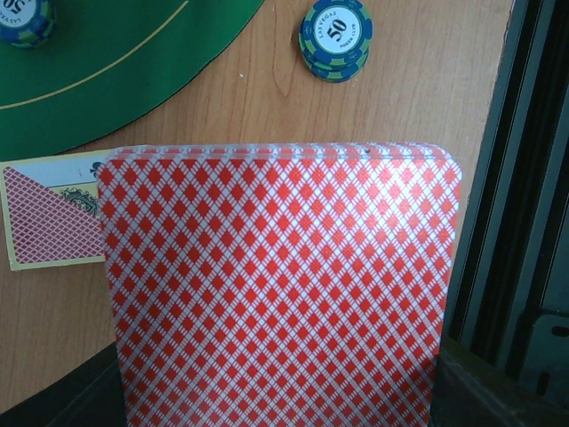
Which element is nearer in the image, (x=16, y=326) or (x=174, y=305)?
(x=174, y=305)

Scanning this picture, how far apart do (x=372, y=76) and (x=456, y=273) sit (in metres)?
0.144

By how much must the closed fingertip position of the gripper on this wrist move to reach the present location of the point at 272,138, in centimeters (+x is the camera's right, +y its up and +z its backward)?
(-0.6, 8.2, -12.0)

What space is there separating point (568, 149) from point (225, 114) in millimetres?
215

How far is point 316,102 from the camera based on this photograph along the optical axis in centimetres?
21.4

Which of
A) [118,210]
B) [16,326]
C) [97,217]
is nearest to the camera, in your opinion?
[118,210]

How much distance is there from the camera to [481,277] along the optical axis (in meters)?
0.239

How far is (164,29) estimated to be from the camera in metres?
0.211

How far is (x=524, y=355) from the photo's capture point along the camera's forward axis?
21.8cm

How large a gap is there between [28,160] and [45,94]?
4.6 centimetres

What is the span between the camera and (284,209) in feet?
0.201

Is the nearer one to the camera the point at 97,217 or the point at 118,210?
the point at 118,210

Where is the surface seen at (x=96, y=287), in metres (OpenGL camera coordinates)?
(-0.120, -0.047, -0.224)

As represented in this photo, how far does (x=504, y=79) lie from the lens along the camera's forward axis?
0.225 metres

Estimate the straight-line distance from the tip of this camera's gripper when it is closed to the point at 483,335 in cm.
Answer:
20.6

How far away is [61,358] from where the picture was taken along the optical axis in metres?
0.227

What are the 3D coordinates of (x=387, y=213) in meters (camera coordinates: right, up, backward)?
(0.019, 0.000, -0.063)

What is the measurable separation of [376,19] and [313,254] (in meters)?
0.201

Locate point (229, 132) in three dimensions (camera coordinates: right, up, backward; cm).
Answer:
(-3.2, 5.1, -21.6)

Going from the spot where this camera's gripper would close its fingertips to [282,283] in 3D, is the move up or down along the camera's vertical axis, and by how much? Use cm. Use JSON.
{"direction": "up", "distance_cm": 2.2}

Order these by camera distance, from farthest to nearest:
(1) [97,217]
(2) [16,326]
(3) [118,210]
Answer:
1. (2) [16,326]
2. (1) [97,217]
3. (3) [118,210]

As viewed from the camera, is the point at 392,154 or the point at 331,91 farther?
the point at 331,91

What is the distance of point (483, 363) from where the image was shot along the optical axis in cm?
6.6

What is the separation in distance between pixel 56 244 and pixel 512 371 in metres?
0.297

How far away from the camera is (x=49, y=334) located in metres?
0.226

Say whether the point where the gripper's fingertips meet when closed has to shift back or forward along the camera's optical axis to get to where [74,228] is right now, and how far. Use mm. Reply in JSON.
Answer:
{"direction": "forward", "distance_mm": 106}

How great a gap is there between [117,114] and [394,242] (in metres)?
0.206
